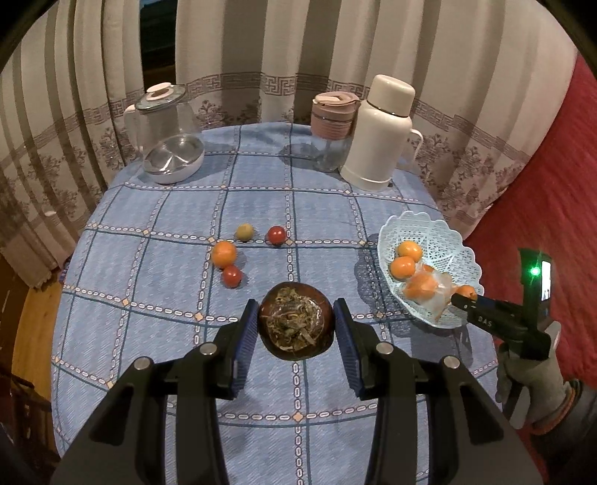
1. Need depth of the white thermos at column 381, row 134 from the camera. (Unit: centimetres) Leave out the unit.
38.0
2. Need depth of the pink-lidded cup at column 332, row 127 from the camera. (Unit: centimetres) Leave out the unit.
39.9
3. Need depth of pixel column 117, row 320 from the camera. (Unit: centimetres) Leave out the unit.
24.9
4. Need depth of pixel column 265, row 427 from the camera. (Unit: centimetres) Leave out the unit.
20.3
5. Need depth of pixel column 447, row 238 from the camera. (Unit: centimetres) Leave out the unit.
37.1
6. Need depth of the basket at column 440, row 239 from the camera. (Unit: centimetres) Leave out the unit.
37.8
